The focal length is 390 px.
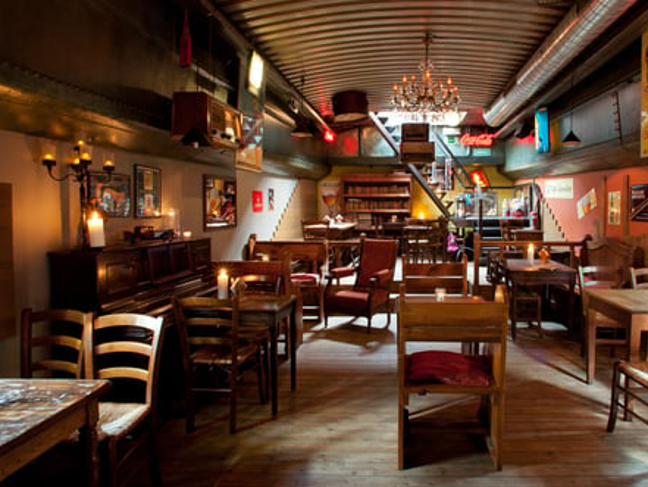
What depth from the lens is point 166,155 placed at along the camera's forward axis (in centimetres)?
548

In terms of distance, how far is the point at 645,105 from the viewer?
3.81 meters

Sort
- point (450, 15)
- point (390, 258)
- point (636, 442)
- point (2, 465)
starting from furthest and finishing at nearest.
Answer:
point (390, 258) → point (450, 15) → point (636, 442) → point (2, 465)

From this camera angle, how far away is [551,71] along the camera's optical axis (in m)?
4.51

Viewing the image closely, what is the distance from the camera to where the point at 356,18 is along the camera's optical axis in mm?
4389

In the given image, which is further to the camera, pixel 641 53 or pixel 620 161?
pixel 620 161

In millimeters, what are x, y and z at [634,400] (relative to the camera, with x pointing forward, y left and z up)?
(3061, -2739, -1392)

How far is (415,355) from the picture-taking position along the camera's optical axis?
2806mm

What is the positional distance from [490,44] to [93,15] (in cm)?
442

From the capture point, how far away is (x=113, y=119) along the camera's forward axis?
3.75 meters

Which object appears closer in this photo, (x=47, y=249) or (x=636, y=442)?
(x=636, y=442)

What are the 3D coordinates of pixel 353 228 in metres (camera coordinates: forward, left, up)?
(11.93, -1.03, 0.47)

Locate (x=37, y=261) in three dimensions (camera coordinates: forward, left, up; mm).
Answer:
(3929, 2372, -131)

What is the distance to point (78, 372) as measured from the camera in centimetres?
279

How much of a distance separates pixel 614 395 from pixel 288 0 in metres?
4.67

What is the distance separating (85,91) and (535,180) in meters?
9.90

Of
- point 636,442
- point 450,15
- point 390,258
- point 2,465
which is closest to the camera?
point 2,465

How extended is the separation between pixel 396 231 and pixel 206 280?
23.7 feet

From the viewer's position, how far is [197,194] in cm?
633

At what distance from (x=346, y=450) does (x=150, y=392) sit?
4.36ft

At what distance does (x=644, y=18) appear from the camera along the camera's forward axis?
137 inches

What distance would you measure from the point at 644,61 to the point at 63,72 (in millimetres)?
5526

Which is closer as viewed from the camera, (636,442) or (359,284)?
(636,442)
